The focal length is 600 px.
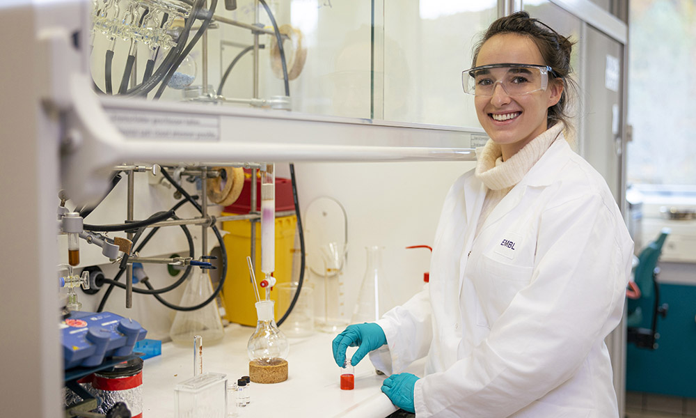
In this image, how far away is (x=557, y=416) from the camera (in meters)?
1.24

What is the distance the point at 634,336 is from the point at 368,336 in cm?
227

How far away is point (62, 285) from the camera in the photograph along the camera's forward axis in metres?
1.16

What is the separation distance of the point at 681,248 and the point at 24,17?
3641mm

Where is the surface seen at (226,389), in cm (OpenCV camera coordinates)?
(-23, 35, 115)

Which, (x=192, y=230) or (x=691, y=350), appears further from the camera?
(x=691, y=350)

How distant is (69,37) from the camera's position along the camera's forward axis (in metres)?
0.63

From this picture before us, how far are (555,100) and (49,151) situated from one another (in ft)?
3.68

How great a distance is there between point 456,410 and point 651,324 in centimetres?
268

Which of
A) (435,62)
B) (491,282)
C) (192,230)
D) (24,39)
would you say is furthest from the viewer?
(192,230)

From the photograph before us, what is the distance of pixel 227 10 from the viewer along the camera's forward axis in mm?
1187

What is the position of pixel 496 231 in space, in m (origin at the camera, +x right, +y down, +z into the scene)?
(0.32, 0.05, 1.31)

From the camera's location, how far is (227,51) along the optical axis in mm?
1188

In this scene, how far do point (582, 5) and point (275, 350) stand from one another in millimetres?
1498

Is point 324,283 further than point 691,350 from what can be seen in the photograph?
No

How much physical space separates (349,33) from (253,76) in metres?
0.23

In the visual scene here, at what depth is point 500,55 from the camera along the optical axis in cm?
135

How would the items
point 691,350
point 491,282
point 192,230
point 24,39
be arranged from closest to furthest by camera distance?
point 24,39
point 491,282
point 192,230
point 691,350

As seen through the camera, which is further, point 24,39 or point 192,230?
point 192,230

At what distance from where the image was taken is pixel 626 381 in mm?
3502

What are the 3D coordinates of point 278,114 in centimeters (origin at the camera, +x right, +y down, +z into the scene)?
(-10, -14, 90)

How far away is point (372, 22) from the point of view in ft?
4.11

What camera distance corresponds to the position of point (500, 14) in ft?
5.28
